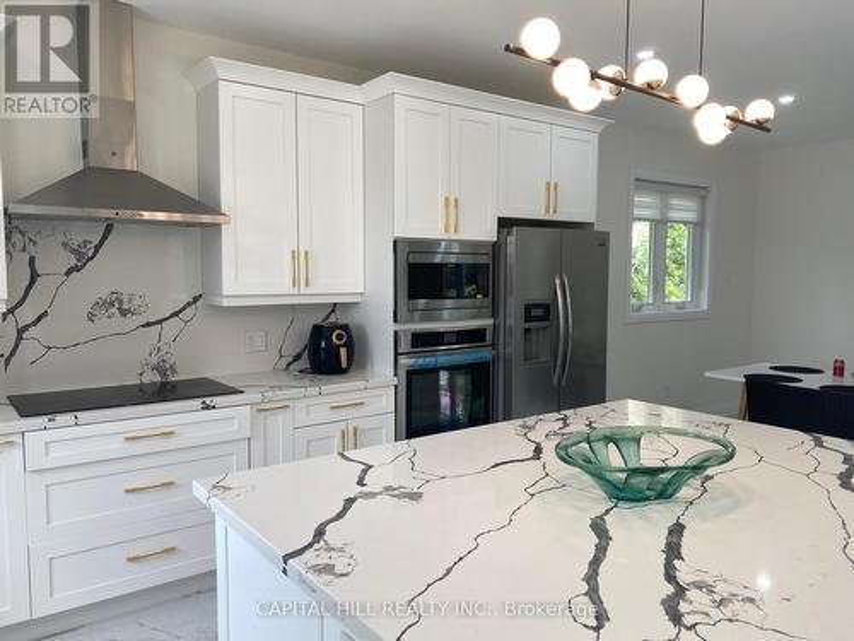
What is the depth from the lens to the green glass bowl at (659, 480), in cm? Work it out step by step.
Opposite edges: (555, 454), (735, 454)
True size across the view ≈ 37.6 cm
Size in pixels = 735 - 555 = 180 px
Focal length ≈ 640 px
Distance from the camera = focal length · true size / size in pixels = 640 · 37.6 / 180 = 133.7 cm
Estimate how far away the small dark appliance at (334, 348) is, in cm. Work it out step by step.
Opposite edges: (331, 321), (331, 375)
True size across the view ≈ 27.5 cm
Size in pixels = 375 - 321 = 54 px
Distance from the camera = focal length · true size / size in pixels = 640 · 27.5 / 54 = 325.9 cm
